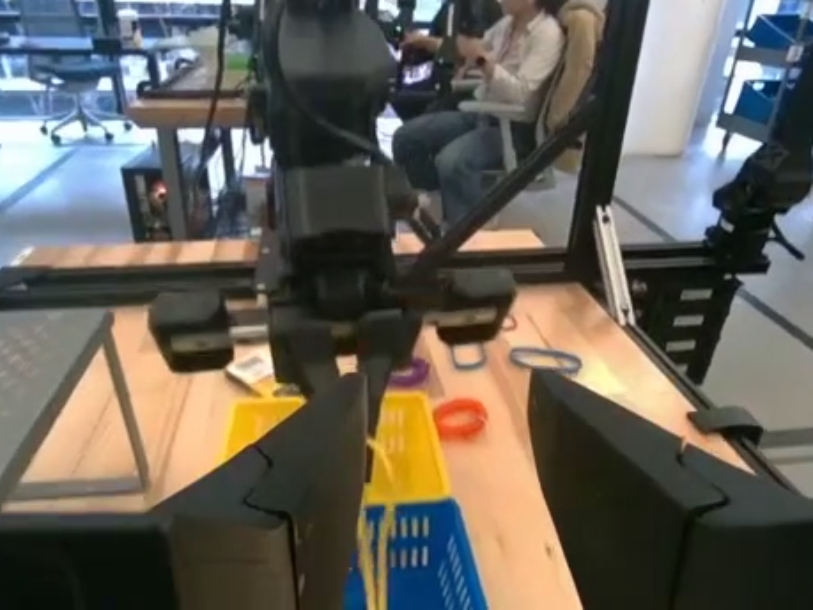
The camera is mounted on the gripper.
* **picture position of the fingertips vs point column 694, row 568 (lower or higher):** higher
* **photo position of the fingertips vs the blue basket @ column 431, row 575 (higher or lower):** higher
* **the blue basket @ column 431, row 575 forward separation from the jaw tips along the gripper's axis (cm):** 19.2
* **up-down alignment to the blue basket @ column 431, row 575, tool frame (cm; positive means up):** -24.3
